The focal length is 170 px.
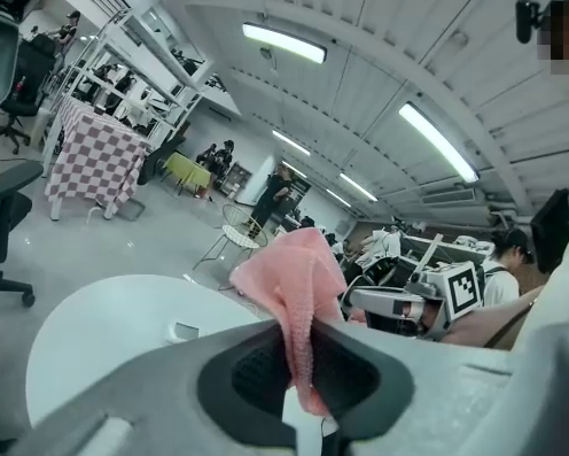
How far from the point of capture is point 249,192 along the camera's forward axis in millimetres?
4154

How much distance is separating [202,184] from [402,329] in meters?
3.662

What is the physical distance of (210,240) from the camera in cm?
225.4

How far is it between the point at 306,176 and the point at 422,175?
8.497ft

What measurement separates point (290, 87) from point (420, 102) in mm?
2209

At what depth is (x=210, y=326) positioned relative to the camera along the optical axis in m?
0.334

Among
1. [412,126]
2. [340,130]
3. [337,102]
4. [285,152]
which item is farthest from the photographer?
[285,152]

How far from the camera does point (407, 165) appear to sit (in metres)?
2.625

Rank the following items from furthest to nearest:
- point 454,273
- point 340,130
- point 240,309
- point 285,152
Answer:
point 285,152, point 340,130, point 240,309, point 454,273

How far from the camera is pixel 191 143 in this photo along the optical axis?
4.108 meters

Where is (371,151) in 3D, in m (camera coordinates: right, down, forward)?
(1.638, -1.498, 2.945)

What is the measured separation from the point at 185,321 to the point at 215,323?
0.227 feet

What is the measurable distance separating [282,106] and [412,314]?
13.725ft

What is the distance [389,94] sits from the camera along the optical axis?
1.662 metres

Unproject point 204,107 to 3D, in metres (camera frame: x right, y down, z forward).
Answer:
(-2.245, -3.322, 4.088)

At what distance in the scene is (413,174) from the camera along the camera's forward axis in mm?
2686

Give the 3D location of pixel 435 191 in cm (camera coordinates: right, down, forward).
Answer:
(283.9, -72.8, 257.6)

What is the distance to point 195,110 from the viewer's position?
13.418 ft

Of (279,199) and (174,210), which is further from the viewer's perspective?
(279,199)

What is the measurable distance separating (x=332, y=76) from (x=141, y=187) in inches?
124.96

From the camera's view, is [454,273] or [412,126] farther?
[412,126]

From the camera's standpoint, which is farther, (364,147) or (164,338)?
(364,147)

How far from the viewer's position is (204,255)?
185.3cm
